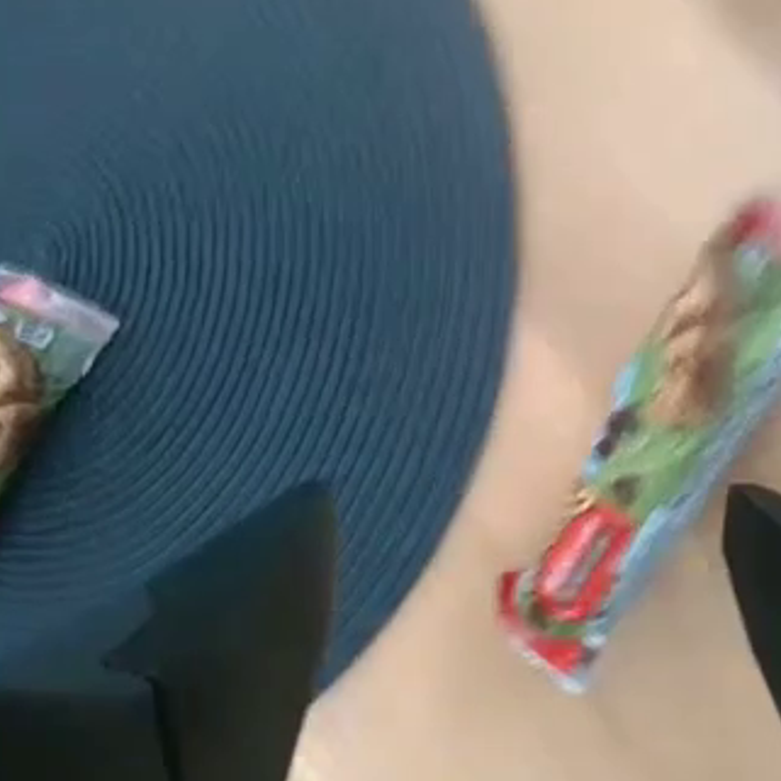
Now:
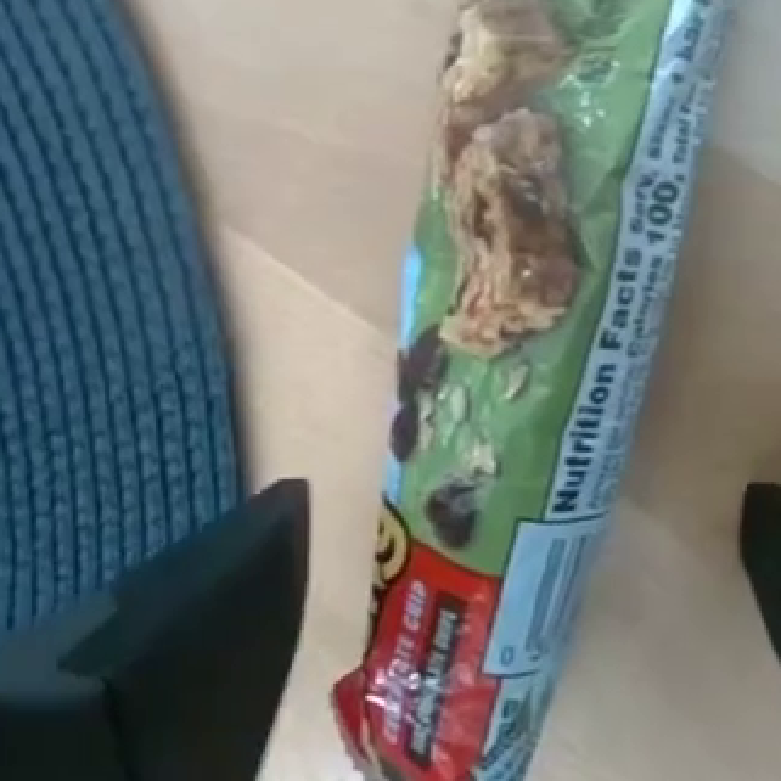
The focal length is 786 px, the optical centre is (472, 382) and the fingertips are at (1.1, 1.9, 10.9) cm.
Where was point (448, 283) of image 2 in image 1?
[654, 388]
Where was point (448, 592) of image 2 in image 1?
[612, 525]
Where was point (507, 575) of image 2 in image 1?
[643, 526]
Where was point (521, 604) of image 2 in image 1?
[643, 544]
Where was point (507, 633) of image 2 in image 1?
[632, 554]
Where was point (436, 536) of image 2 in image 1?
[614, 498]
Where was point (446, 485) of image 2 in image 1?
[625, 476]
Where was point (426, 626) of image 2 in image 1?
[591, 540]
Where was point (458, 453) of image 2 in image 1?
[636, 464]
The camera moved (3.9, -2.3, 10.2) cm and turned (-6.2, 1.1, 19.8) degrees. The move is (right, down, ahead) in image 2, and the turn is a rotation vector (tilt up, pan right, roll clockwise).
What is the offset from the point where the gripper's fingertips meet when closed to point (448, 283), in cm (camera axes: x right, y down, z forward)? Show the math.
In image 1: (654, 388)
Lens distortion: small
Corrected for the turn = (654, 388) rotated by (6.2, -1.1, -19.8) degrees = (617, 245)
Shift in x = 617 - 448 = 169 px
Pixels from centre = 617 - 472 = 145 px
Depth = (focal length · move right - pixels from centre · move ahead) / shift = (786 · 3.9 - 145 · 10.2) / 169 = (3065.4 - 1479) / 169 = 1586.4 / 169 = 9.4 cm
Right of the camera = (x - centre x) · depth / focal length = (448 - 472) · 9.4 / 786 = -0.3 cm
Down from the camera = (y - centre y) · depth / focal length = (283 - 382) · 9.4 / 786 = -1.2 cm
From the fingertips = (right, down, depth) - fingertips = (-0.3, -1.2, 9.4) - (1.1, 1.9, 10.9) = (-1.4, -3.1, -1.5) cm
Between the fingers? no
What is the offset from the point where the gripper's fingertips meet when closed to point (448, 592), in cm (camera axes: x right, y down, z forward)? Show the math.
In image 1: (612, 525)
Lens distortion: small
Corrected for the turn = (612, 525) rotated by (6.2, -1.1, -19.8) degrees = (621, 388)
Shift in y = 388 - 592 = -204 px
Pixels from centre = 388 - 382 = 6 px
Depth = (focal length · move down - pixels from centre · move ahead) / shift = (786 · (-2.3) - 6 · 10.2) / (-204) = (-1807.8 - 61.2) / (-204) = -1869 / (-204) = 9.2 cm
Right of the camera = (x - centre x) · depth / focal length = (448 - 472) · 9.2 / 786 = -0.3 cm
Down from the camera = (y - centre y) · depth / focal length = (592 - 382) · 9.2 / 786 = 2.5 cm
From the fingertips = (right, down, depth) - fingertips = (-0.3, 2.5, 9.2) - (1.1, 1.9, 10.9) = (-1.4, 0.6, -1.7) cm
Between the fingers? yes
